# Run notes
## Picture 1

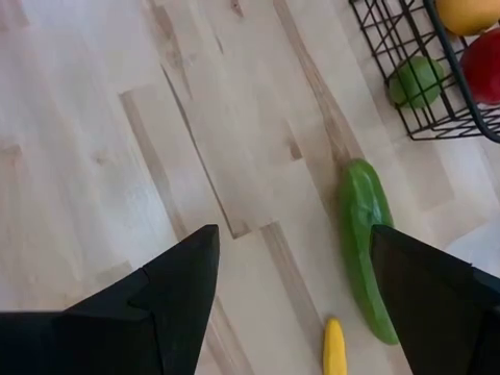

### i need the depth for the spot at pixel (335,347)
I'd say 29 centimeters.

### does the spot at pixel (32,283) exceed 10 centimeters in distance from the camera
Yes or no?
Yes

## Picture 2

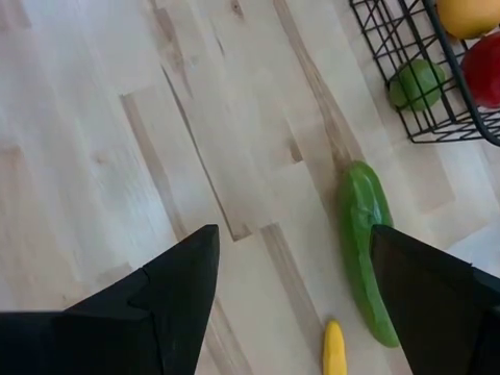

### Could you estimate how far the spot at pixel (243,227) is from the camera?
Its depth is about 30 centimeters.

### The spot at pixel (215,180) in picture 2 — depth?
Roughly 30 centimeters.

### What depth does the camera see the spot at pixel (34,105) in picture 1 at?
The spot at pixel (34,105) in picture 1 sits about 29 centimeters away.

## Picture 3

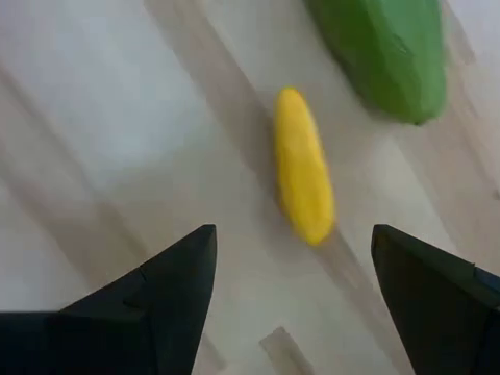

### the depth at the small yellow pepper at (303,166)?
Its depth is about 13 centimeters.

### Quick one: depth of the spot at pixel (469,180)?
16 centimeters, roughly.

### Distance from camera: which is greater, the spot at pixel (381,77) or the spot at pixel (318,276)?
the spot at pixel (318,276)

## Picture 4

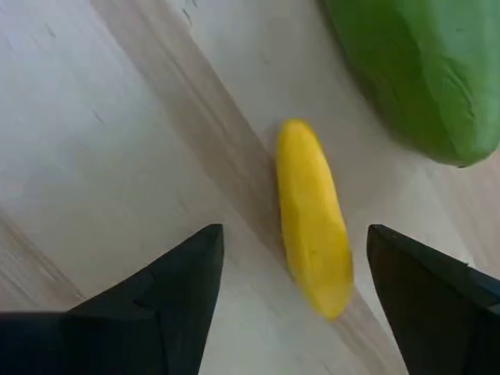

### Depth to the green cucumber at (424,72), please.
Somewhere near 8 centimeters.

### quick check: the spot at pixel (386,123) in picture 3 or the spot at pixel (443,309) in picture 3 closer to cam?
I'd say the spot at pixel (443,309) in picture 3.

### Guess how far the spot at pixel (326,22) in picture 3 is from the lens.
Somewhere near 13 centimeters.

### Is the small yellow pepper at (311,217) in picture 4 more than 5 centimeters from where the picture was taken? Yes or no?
Yes

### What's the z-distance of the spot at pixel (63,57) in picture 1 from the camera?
The camera is 29 centimeters from the spot at pixel (63,57) in picture 1.

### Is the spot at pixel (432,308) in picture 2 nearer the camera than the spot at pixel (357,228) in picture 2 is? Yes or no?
Yes

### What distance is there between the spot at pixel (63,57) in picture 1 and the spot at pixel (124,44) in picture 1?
I get 5 centimeters.

